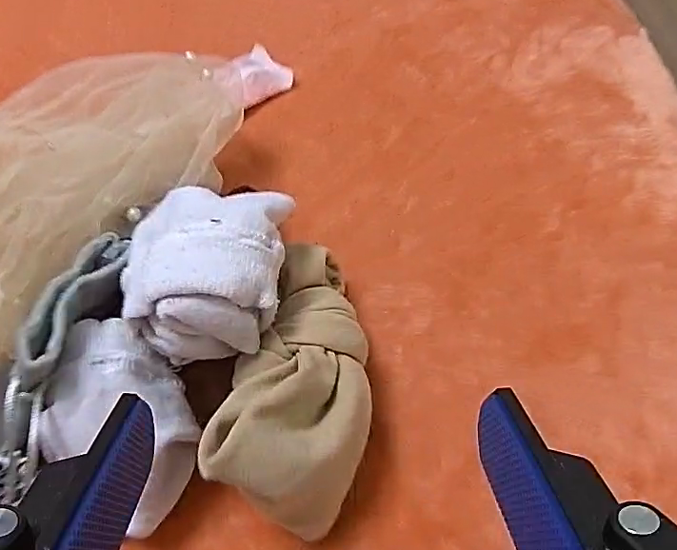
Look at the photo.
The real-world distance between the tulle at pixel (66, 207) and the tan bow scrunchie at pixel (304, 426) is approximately 4 in.
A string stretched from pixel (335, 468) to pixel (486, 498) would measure 2 in.
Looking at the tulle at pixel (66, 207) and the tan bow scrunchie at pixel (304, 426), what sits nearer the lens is the tan bow scrunchie.
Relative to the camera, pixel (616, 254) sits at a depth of 9 in.
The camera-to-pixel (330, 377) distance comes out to 7 in.
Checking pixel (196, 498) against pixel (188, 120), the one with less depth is pixel (196, 498).
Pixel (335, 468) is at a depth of 7 in.
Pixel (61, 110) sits 8 in from the camera.
